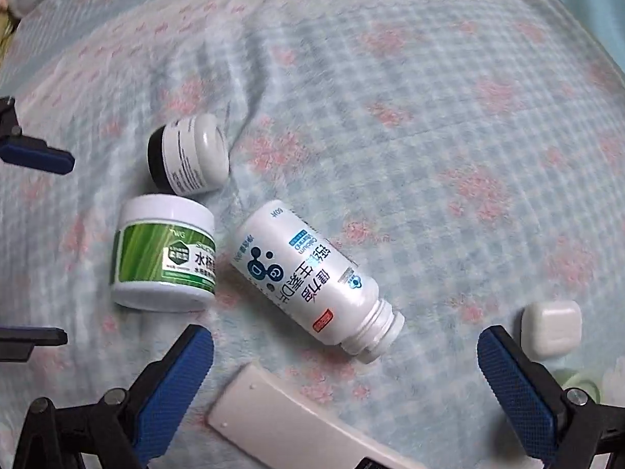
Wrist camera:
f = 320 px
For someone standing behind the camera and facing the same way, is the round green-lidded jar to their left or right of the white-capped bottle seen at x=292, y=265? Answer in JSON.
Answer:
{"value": "left"}
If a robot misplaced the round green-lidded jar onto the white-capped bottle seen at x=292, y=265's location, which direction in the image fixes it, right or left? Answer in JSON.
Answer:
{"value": "left"}
